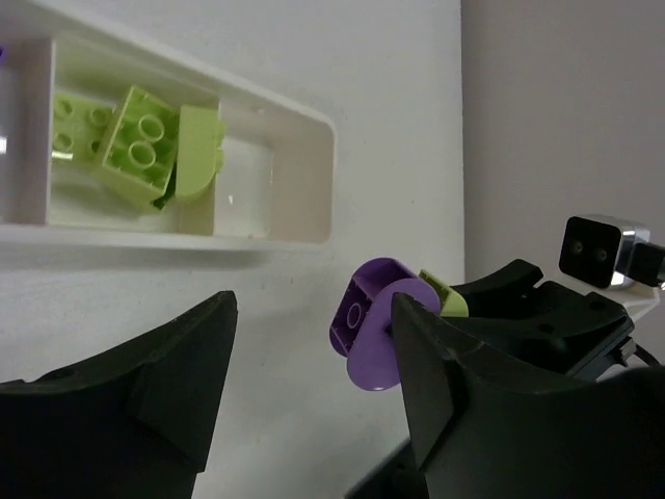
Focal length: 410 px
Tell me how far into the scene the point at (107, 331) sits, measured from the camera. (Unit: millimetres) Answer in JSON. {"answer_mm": 236}
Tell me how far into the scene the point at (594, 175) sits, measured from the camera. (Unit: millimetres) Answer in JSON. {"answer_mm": 578}
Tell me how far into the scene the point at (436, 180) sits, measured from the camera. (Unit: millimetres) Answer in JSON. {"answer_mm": 580}
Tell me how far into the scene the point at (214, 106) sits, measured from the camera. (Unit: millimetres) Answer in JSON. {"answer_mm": 241}
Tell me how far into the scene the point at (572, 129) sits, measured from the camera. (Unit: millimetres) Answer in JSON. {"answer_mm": 590}
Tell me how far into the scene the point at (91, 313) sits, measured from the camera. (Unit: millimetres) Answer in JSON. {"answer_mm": 229}
